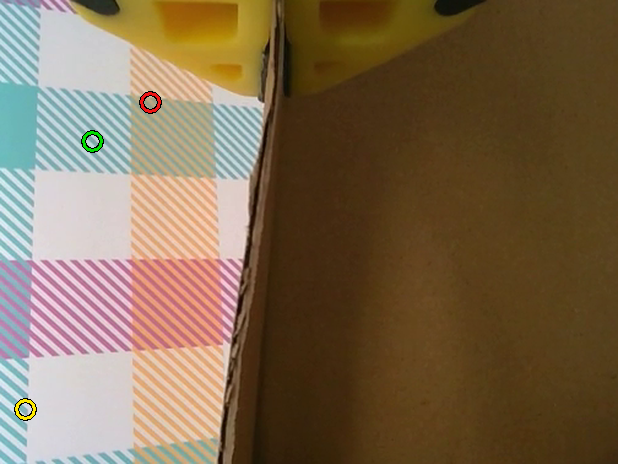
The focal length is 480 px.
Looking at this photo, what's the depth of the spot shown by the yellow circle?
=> 39.7 centimetres
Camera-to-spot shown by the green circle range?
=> 47.5 centimetres
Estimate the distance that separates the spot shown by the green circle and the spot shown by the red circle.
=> 7.5 centimetres
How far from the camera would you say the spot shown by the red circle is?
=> 50.8 centimetres
